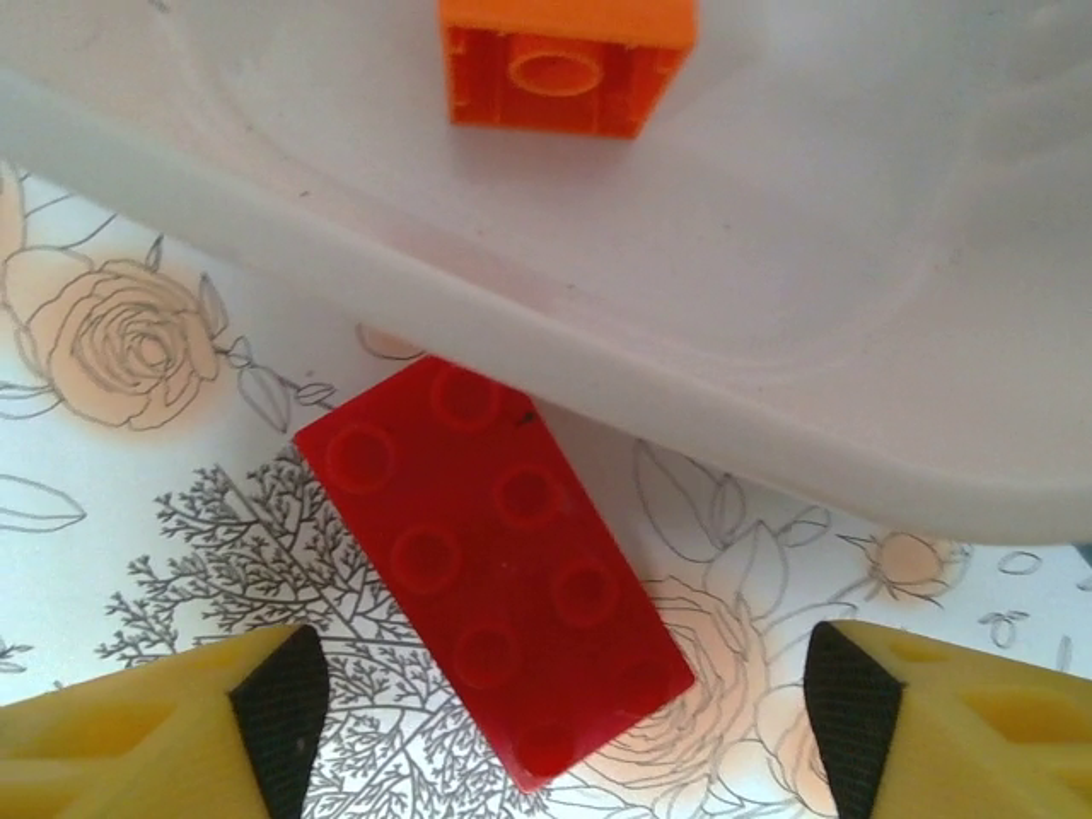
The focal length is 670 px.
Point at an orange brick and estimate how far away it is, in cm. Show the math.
Location: (570, 67)
Opposite edges: (447, 69), (678, 69)
Size in the image = 678 - 447 = 231 px
Real size ≈ 3.1 cm
Depth = focal length · real size / size in the image = 670 · 3.1 / 231 = 9.0 cm
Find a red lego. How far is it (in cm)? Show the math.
Location: (441, 468)
Opposite edges: (387, 381), (611, 739)
Size in the image = √((611 - 387)² + (739 - 381)²) = 422 px
Real size ≈ 6.2 cm
Depth = focal length · real size / size in the image = 670 · 6.2 / 422 = 9.8 cm
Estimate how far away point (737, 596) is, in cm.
12.1
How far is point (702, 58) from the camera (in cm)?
11.3
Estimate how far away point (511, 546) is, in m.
0.096
